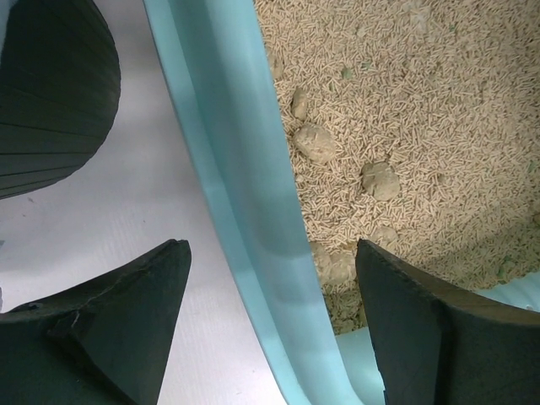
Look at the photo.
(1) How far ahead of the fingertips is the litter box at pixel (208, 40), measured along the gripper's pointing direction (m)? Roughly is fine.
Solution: Something like 0.05 m.
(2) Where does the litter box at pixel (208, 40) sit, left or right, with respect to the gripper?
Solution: That's left.
